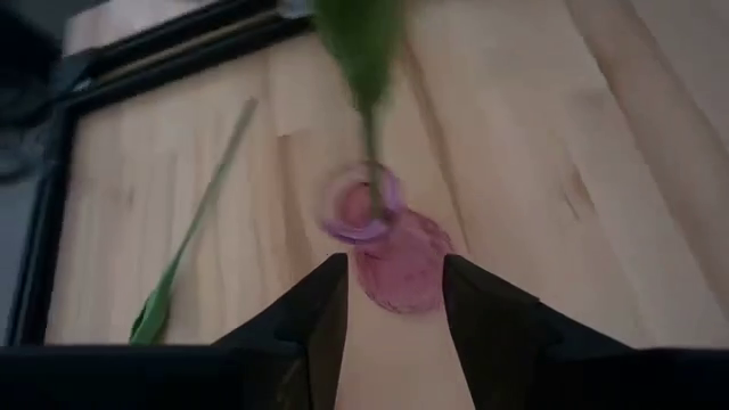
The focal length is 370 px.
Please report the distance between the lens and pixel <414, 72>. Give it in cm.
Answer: about 31.3 cm
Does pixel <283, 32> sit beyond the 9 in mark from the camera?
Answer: yes
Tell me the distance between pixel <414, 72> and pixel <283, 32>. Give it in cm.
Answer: about 14.3 cm
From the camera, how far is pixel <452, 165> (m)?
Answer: about 0.279 m
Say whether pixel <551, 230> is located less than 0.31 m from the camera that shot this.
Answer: yes
